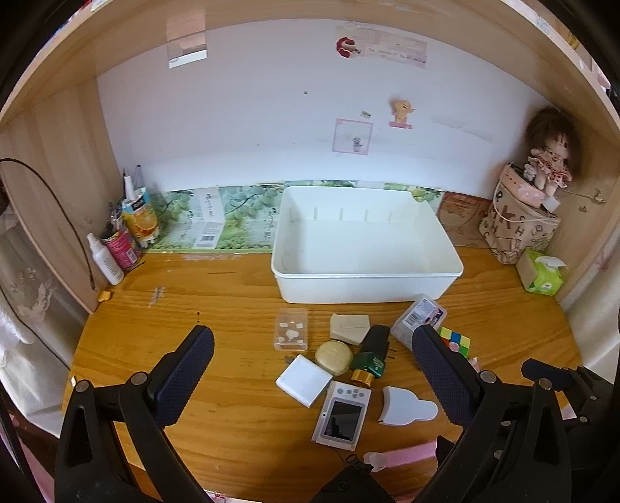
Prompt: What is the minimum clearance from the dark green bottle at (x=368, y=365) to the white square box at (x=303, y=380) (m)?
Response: 0.025 m

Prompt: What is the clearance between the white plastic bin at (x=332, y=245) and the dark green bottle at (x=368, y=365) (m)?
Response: 0.045 m

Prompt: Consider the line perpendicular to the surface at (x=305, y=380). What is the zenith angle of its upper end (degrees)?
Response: 1 degree

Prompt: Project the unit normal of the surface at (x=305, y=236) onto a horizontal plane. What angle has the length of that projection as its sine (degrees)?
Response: 1 degree

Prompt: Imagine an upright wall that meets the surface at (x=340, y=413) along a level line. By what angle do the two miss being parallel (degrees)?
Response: 89 degrees

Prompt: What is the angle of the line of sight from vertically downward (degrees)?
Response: 45 degrees

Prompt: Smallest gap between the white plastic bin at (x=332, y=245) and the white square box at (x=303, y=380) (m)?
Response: 0.093 m

